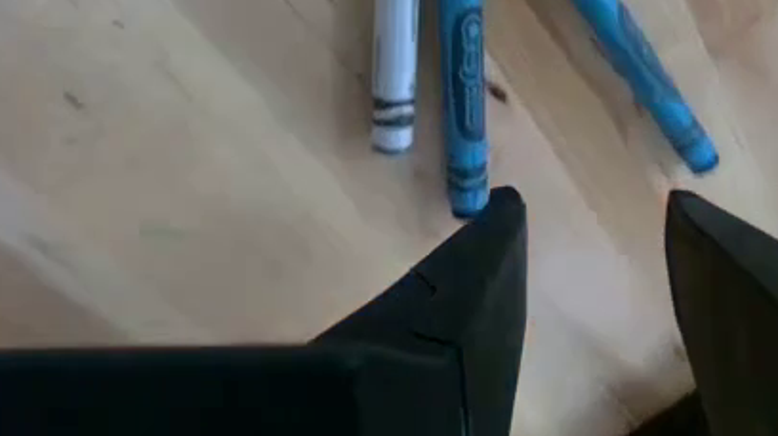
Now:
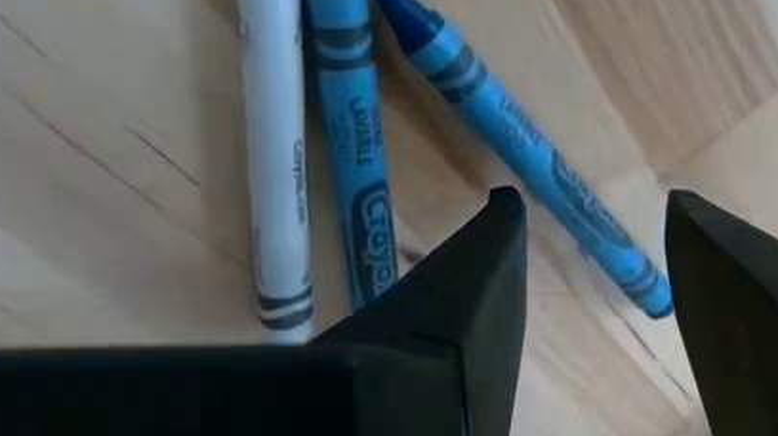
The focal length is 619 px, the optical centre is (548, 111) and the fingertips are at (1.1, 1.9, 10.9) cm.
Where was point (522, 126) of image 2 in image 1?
out of view
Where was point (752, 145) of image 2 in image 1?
out of view
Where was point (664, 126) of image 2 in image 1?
out of view
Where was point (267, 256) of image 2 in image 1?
[383, 64]
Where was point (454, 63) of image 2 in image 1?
out of view
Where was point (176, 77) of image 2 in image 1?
out of view
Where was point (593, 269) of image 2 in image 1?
[646, 120]
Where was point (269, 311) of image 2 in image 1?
[380, 111]
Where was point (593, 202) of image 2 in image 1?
[652, 58]
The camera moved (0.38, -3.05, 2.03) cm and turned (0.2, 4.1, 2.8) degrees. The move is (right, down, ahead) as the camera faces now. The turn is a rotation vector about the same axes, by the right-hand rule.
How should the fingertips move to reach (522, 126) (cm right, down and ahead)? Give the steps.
Same point in image 1: out of view, so can't triangulate
Estimated depth ≈ 10.9 cm
Right of the camera = (x − centre x) × depth / focal length = (522 − 548) × 10.9 / 619 = -0.5 cm
Down from the camera = (y − centre y) × depth / focal length = (126 − 111) × 10.9 / 619 = 0.3 cm
Offset = (right, down, depth) − fingertips = (-0.5, 0.3, 10.9) − (1.1, 1.9, 10.9) = (-1.6, -1.6, 0.0) cm
Between the fingers? maybe
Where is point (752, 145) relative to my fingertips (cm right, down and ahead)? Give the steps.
Same point in image 1: out of view, so can't triangulate
Estimated depth ≈ 13.7 cm
Right of the camera = (x − centre x) × depth / focal length = (752 − 548) × 13.7 / 619 = 4.5 cm
Down from the camera = (y − centre y) × depth / focal length = (145 − 111) × 13.7 / 619 = 0.8 cm
Offset = (right, down, depth) − fingertips = (4.5, 0.8, 13.7) − (1.1, 1.9, 10.9) = (3.4, -1.1, 2.8) cm
Between the fingers? no
